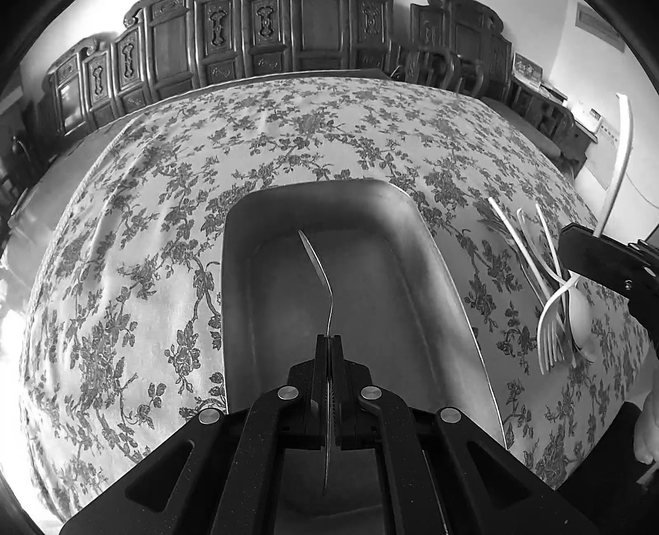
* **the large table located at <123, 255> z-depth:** 190 millimetres
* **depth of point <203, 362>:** 149 millimetres
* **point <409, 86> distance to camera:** 479 millimetres
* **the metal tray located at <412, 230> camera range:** 164 millimetres
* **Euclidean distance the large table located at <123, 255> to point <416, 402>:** 284 millimetres
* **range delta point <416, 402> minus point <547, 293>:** -39 millimetres
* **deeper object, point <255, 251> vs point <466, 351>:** Point <255, 251>
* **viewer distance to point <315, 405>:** 76 millimetres
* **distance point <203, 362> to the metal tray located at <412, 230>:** 168 millimetres
